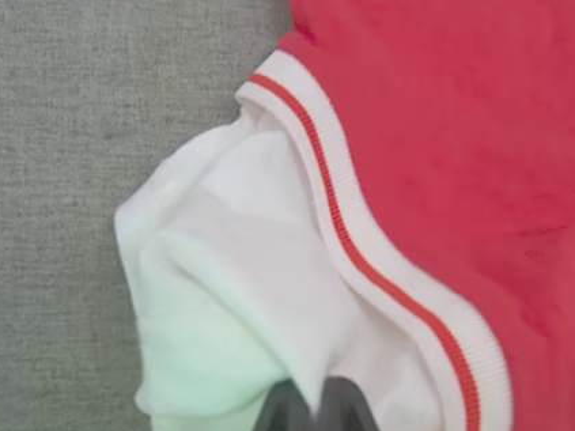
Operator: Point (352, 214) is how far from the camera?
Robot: 16.6 cm from the camera.
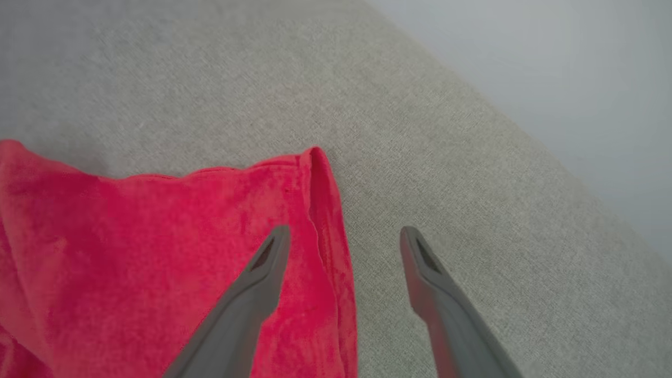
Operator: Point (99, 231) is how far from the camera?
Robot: 17.2 cm from the camera.
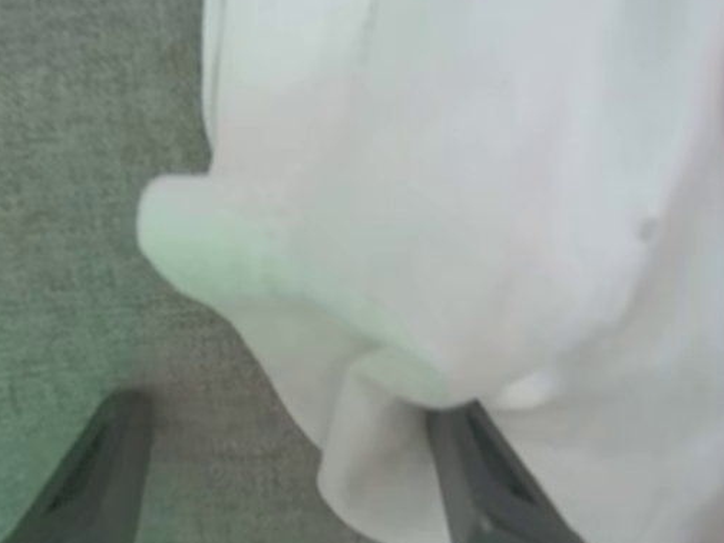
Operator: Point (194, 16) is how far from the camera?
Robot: 8.6 cm from the camera.
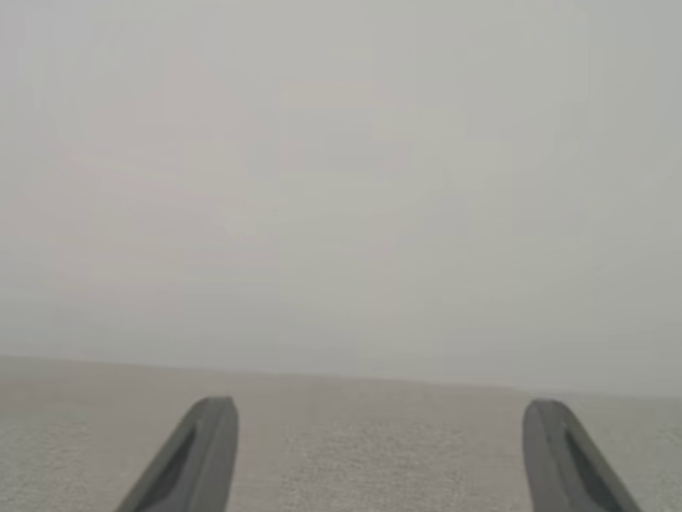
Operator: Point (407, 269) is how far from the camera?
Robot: 61.5 cm from the camera.
